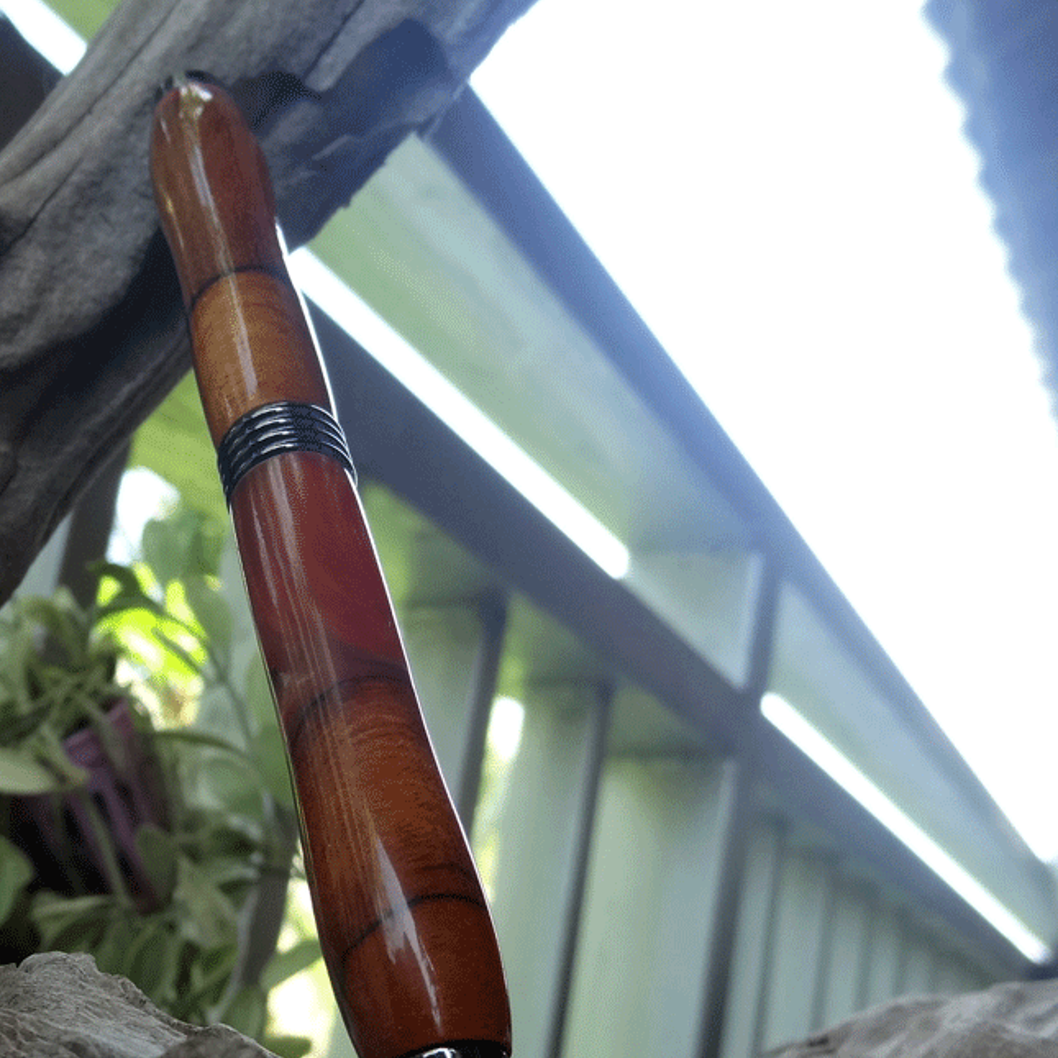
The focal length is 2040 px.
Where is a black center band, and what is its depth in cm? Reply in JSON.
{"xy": [279, 440], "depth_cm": 20.1}
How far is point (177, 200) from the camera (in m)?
0.234
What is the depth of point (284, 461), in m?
0.200
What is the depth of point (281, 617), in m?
0.190
